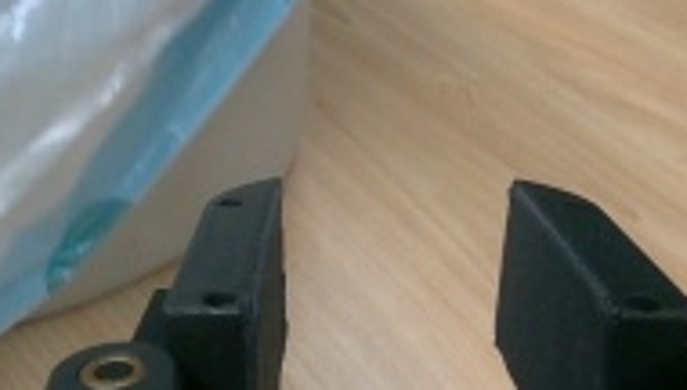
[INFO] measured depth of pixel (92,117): 175 mm.
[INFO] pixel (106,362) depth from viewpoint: 73 mm.
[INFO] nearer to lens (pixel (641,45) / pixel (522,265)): Pixel (522,265).
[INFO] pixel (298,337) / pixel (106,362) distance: 218 mm.
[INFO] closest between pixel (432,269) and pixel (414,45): Pixel (432,269).
